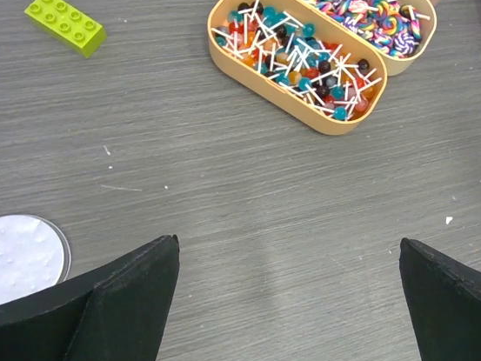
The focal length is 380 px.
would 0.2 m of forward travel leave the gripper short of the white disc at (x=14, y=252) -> No
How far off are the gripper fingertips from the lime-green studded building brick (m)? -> 0.371
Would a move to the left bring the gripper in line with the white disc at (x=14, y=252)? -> Yes
